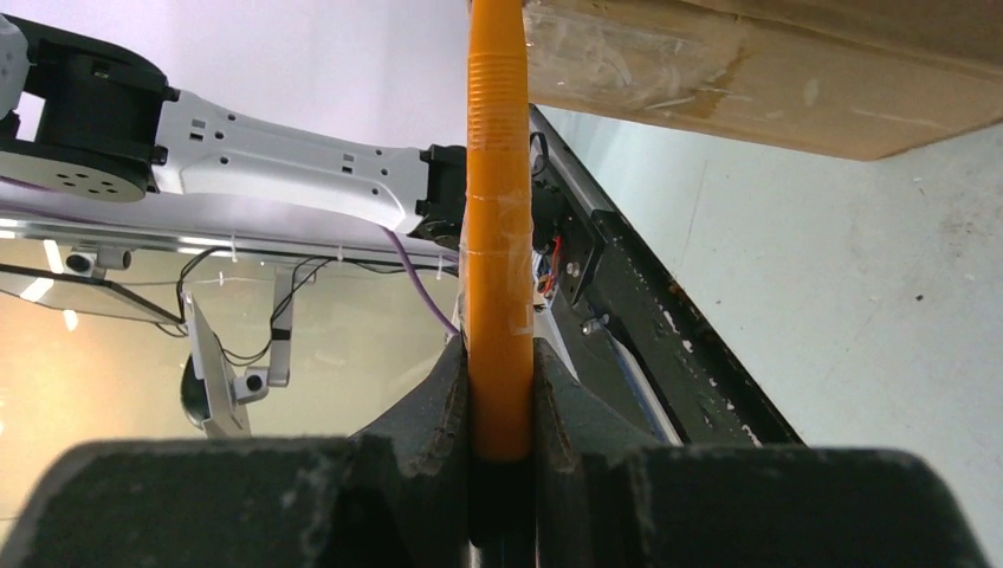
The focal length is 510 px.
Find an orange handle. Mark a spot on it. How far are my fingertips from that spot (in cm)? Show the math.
Where the fingertips would meet: at (503, 346), depth ≈ 14.9 cm
Orange handle: at (499, 218), depth ≈ 10.4 cm
Ahead = object depth − fingertip depth = 10.4 − 14.9 = -4.5 cm
Right of the fingertips ≈ 0.0 cm
Down from the fingertips ≈ -3.1 cm
Straight-line distance = √(ahead² + right² + down²) = √((-4.5)² + 0.0² + (-3.1)²) = 5.5 cm
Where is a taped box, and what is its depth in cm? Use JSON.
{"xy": [854, 79], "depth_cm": 14.8}
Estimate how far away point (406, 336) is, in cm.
120.9
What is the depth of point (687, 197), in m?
0.33
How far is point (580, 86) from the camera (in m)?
0.16
